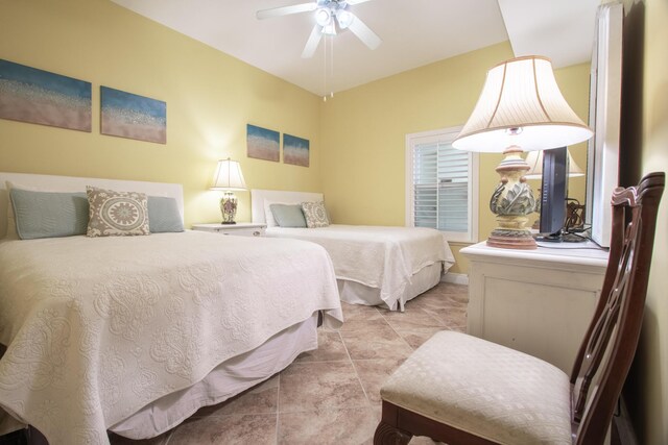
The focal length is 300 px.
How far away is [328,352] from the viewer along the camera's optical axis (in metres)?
1.97

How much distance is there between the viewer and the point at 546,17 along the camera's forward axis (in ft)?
7.17

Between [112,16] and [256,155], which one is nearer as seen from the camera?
[112,16]

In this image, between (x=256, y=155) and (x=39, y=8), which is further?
(x=256, y=155)

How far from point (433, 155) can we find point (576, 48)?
5.39ft

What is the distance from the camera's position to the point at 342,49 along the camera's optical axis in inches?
137

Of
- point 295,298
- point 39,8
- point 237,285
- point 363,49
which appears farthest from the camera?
point 363,49

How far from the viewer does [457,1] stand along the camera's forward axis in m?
2.70

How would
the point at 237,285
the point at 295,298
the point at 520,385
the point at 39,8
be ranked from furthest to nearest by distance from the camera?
the point at 39,8
the point at 295,298
the point at 237,285
the point at 520,385

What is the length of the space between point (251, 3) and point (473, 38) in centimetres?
234

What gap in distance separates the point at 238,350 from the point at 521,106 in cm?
148

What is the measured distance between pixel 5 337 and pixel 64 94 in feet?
7.63

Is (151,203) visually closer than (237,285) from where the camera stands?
No

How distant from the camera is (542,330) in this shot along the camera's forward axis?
1.05m

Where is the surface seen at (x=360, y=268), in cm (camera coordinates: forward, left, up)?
(284, -25, -44)

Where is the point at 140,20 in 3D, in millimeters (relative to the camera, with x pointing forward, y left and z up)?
(2867, 1866, 1951)

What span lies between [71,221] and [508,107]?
2689 millimetres

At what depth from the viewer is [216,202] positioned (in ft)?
11.8

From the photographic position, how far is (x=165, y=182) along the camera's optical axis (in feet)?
10.1

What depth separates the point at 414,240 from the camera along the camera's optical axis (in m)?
2.98

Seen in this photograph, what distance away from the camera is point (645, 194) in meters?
0.55

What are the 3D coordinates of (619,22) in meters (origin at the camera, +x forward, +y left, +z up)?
(1.16, -1.11, 0.78)

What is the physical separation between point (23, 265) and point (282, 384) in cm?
127
